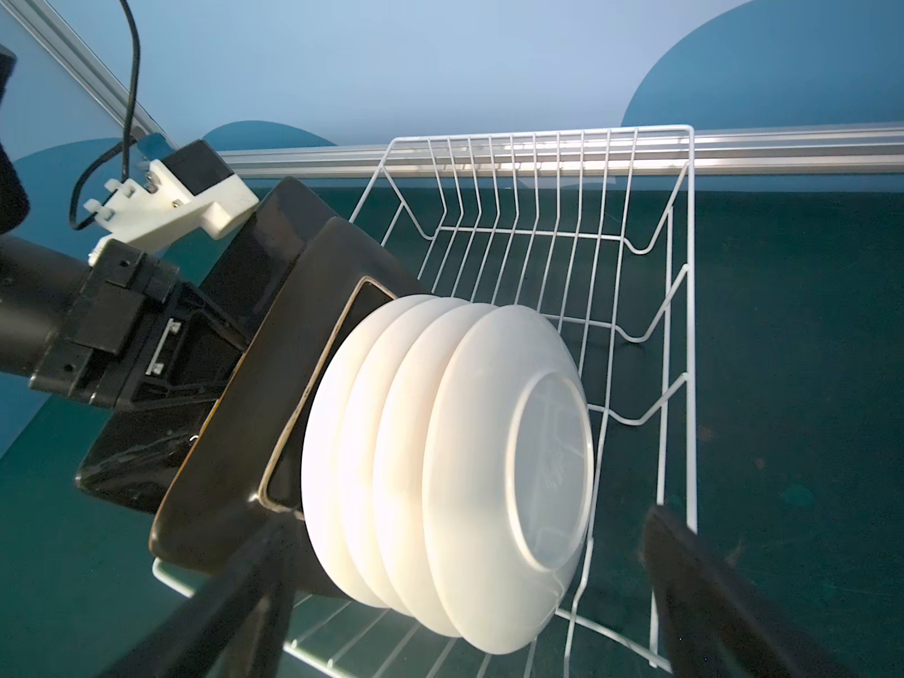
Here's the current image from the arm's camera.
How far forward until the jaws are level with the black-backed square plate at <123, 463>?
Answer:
8.2 centimetres
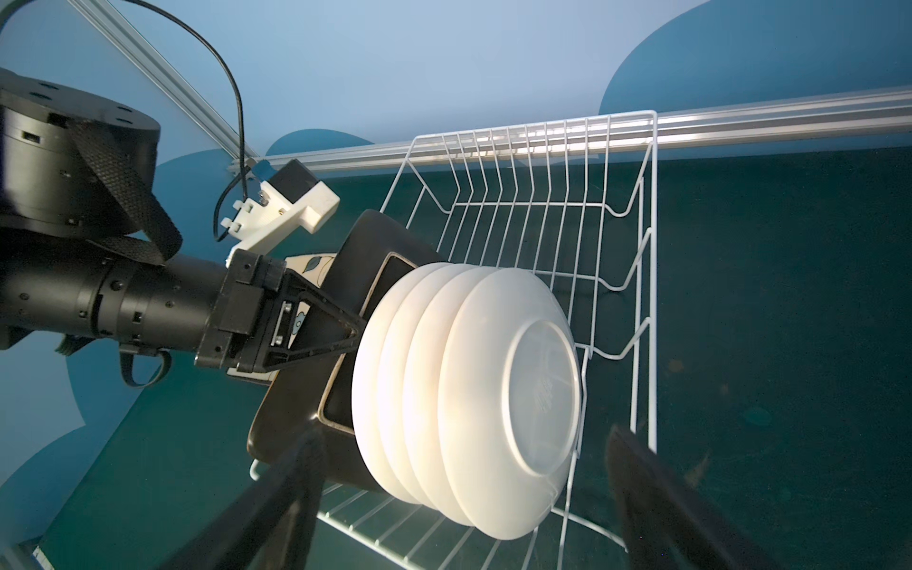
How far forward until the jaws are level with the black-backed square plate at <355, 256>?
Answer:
18.2 centimetres
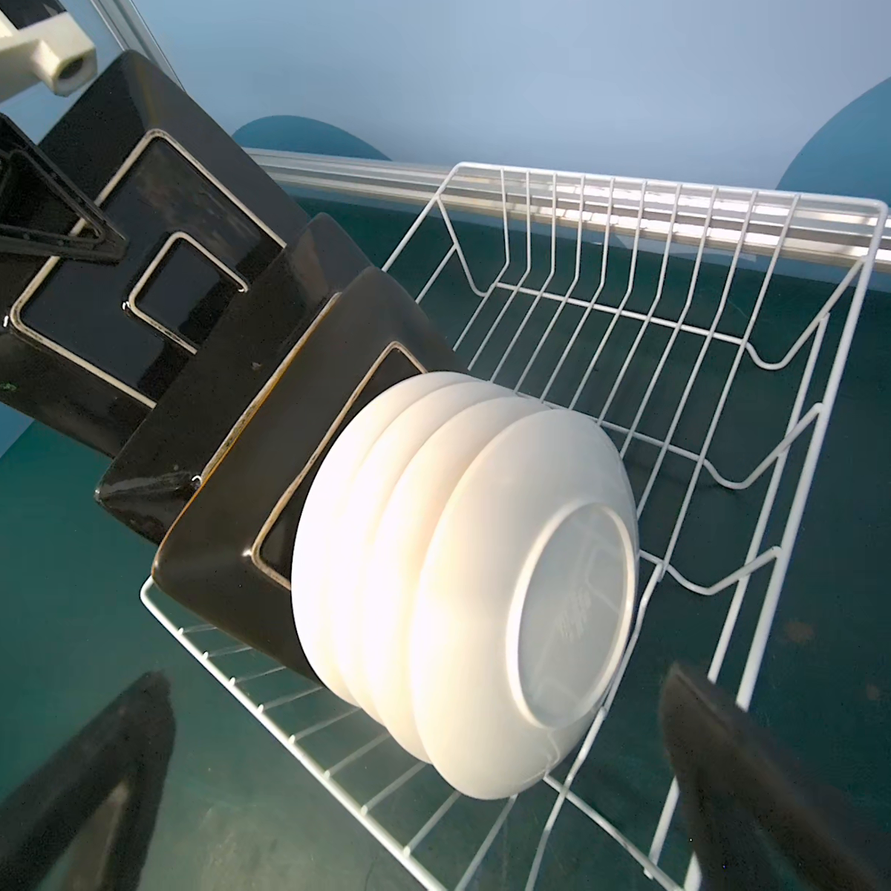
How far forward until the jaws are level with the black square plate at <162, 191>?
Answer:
25.1 centimetres
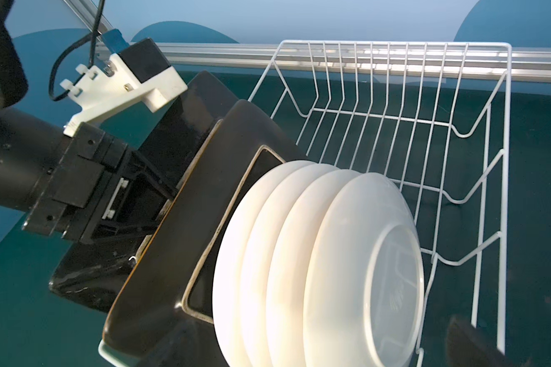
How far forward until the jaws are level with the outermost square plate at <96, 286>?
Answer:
8.5 centimetres
